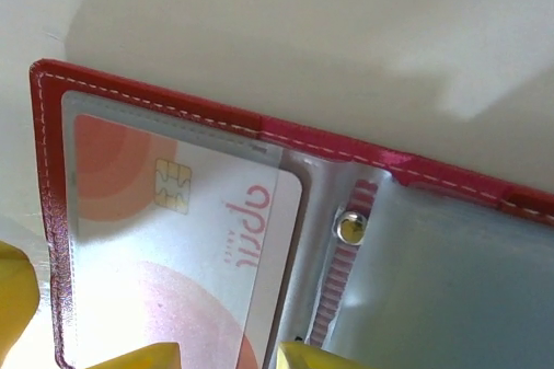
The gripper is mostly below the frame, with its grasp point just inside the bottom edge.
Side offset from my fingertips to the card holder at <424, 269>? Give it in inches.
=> 1.3 inches to the right.
